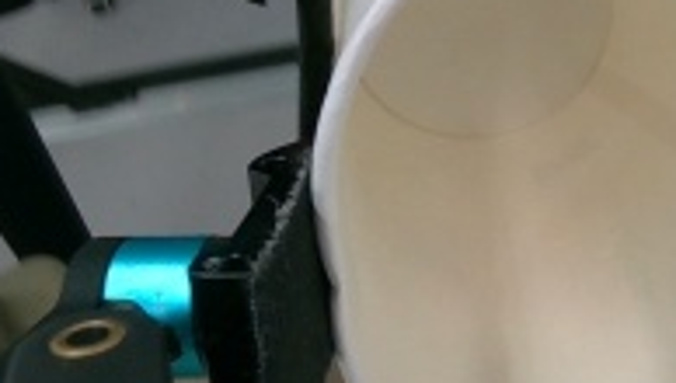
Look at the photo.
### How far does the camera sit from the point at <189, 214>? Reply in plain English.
Around 55.4 inches.

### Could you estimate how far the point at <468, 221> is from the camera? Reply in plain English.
Close to 5.1 inches.

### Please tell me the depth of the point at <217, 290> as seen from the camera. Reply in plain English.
The point at <217, 290> sits about 2.9 inches away.

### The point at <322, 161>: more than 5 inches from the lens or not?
No.

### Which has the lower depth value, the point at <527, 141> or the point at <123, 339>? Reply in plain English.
The point at <123, 339> is closer to the camera.

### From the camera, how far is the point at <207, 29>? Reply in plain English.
72.4 inches, roughly.

